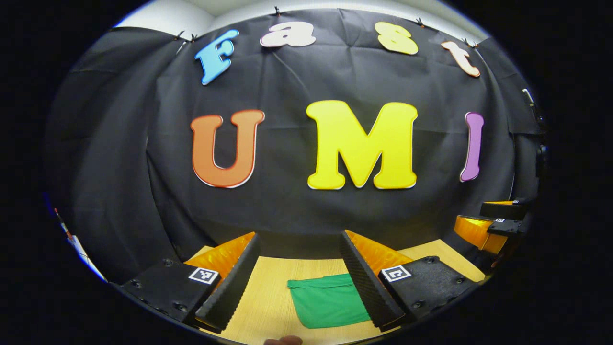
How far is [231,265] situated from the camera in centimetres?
7.7

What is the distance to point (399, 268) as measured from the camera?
0.198 ft

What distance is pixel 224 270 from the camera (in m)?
0.068
